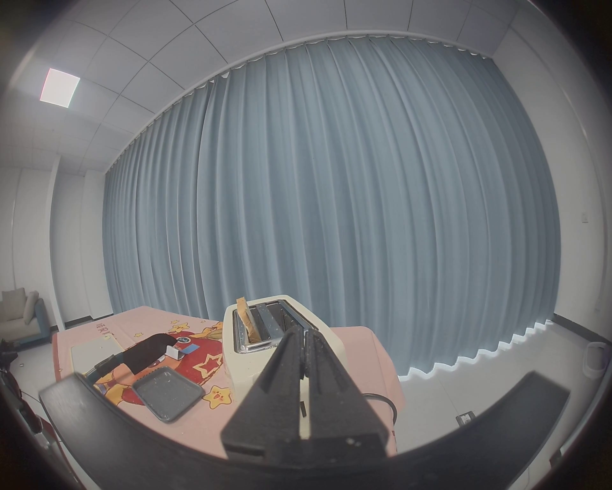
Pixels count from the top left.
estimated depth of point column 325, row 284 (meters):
0.997
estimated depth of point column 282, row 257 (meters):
1.018
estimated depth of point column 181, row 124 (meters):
1.233
